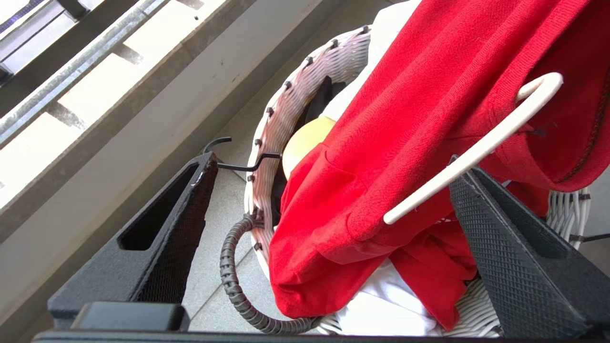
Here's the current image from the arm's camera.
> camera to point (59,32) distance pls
~428 mm
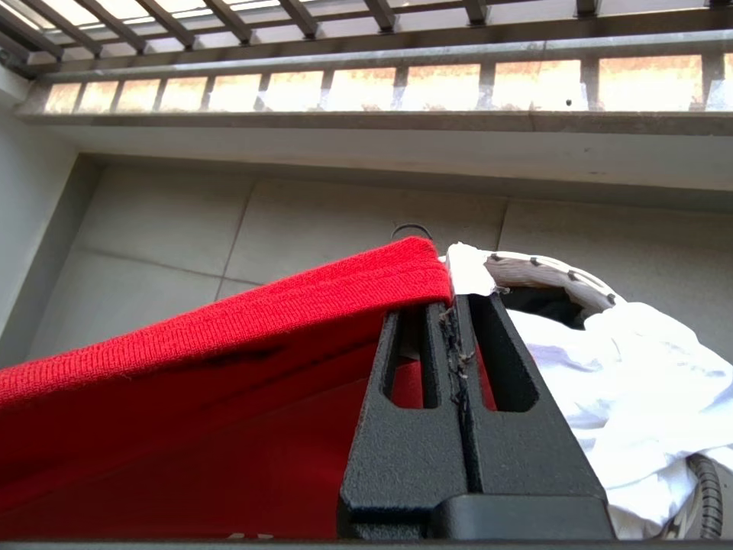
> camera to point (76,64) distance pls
~1046 mm
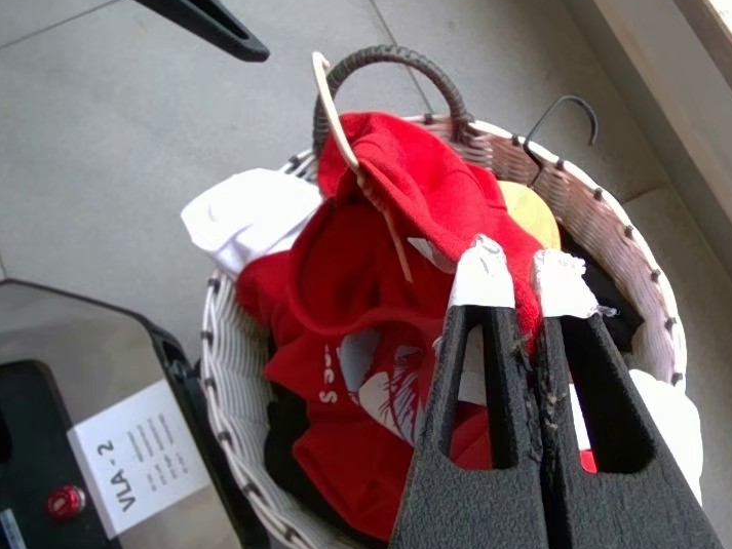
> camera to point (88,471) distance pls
~602 mm
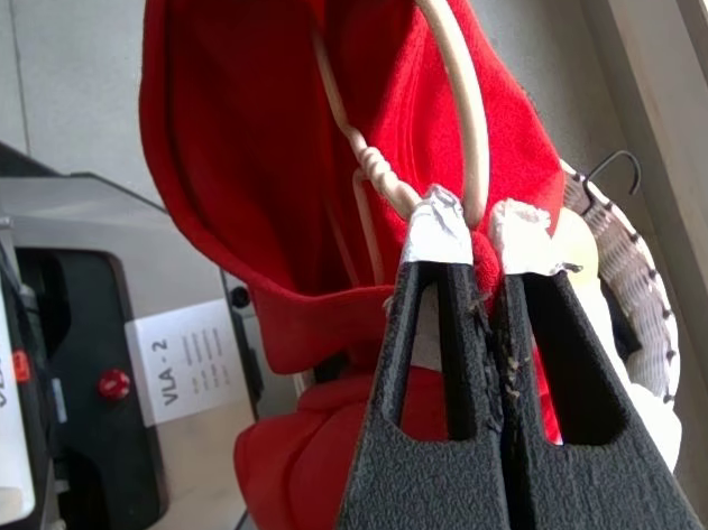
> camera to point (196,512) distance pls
~681 mm
